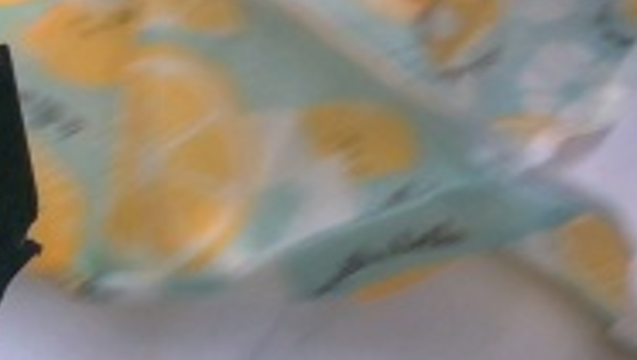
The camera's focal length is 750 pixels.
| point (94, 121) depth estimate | 180 mm |
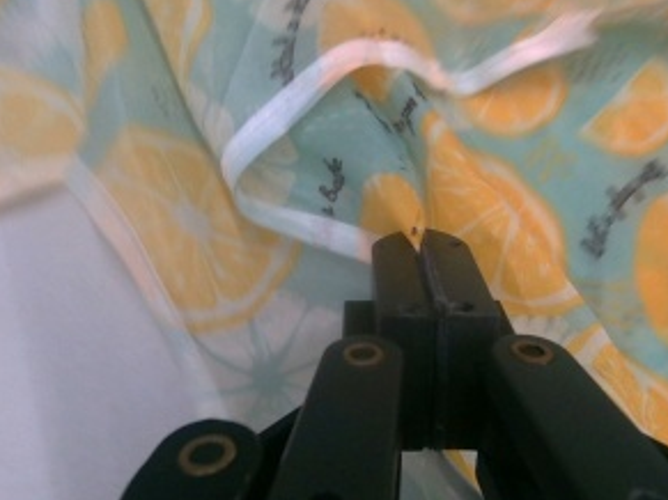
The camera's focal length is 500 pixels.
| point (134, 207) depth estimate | 124 mm |
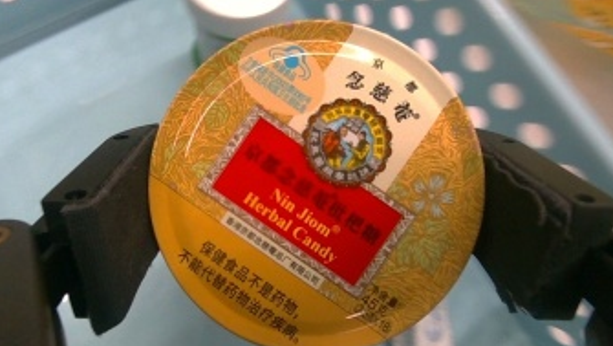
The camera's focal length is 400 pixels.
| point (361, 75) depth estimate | 78 mm |
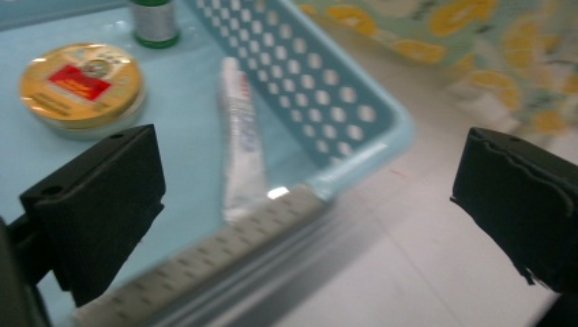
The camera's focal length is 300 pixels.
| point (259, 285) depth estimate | 168 mm |
